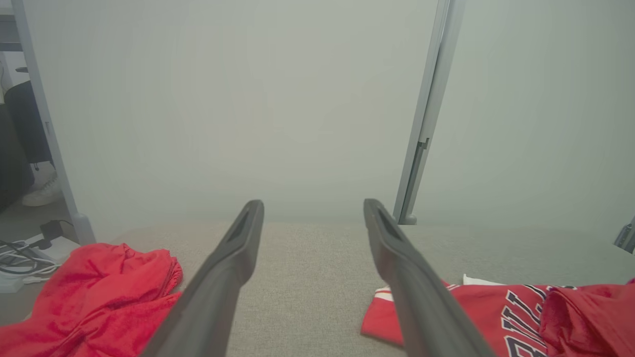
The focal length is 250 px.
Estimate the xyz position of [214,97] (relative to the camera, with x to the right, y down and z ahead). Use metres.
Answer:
(-0.260, -0.205, 0.639)

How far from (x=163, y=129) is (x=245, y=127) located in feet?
0.683

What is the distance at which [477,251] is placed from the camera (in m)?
0.440

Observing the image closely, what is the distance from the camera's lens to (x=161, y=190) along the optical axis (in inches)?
27.68

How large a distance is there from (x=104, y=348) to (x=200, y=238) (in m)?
0.226

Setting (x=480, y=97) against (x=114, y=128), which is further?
(x=480, y=97)

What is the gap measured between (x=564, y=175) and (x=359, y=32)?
839mm

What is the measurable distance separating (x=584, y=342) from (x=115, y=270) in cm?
52.7

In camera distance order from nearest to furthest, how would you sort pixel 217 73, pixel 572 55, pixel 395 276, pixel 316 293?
pixel 395 276 → pixel 316 293 → pixel 217 73 → pixel 572 55

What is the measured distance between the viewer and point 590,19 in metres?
0.654

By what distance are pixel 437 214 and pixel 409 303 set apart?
34.63 inches

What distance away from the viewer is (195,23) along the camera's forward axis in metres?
0.578

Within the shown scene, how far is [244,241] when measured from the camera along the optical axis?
0.261 ft

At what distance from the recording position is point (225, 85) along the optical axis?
0.634m

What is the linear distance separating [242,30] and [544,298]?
729mm

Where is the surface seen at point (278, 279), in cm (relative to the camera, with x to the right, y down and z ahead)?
(-5.3, 14.0, 34.1)

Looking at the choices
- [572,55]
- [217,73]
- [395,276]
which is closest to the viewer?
[395,276]

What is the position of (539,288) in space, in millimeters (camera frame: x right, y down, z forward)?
(264, 130, 284)

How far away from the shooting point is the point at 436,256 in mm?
416

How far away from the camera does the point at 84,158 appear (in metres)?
0.648

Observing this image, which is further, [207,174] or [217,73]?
[207,174]

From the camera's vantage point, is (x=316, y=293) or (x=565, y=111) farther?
(x=565, y=111)

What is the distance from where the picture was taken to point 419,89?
2.269 feet
